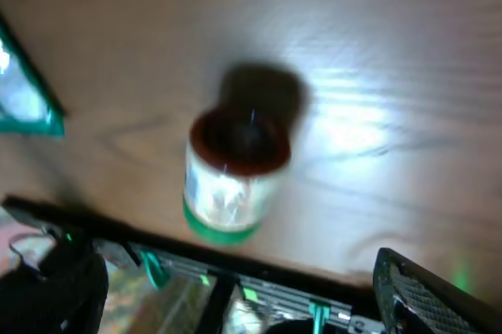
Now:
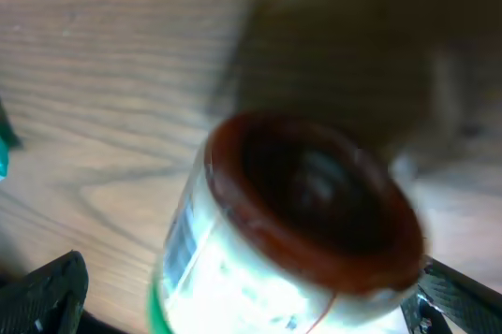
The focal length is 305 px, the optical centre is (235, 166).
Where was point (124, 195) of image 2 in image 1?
[138, 137]
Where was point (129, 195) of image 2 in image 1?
[142, 137]
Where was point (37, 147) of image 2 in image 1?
[80, 114]
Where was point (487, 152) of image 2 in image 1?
[305, 90]
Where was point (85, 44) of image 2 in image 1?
[99, 51]
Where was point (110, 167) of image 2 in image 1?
[127, 121]
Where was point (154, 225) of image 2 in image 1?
[160, 154]
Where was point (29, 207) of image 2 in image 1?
[81, 154]
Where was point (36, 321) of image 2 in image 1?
on the gripper
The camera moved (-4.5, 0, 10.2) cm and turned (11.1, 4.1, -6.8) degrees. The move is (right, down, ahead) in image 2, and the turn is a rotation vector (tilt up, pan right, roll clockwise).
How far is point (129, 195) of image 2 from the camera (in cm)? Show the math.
Same point in image 1: (142, 137)
Lens distortion: small
With the camera's turn undone = (142, 137) rotated by (-11.1, -4.1, 6.8) degrees = (119, 184)
Shift in y = 184 - 195 = -11 px
Pixels from centre = 184 - 166 = 18 px
Depth = (focal length * move down - pixels from centre * move ahead) / shift = (305 * 0 - 18 * 10.2) / (-11) = (0 - 183.6) / (-11) = -183.6 / (-11) = 16.7 cm
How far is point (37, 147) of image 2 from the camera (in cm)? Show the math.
Same point in image 1: (80, 114)
Lens distortion: small
With the camera's turn undone = (80, 114) rotated by (-11.1, -4.1, 6.8) degrees = (59, 153)
Shift in x = 59 - 37 = 22 px
Pixels from centre = 59 - 235 = -176 px
Depth = (focal length * move right - pixels from centre * move ahead) / shift = (305 * (-4.5) - (-176) * 10.2) / 22 = (-1372.5 - (-1795.2)) / 22 = 422.7 / 22 = 19.2 cm
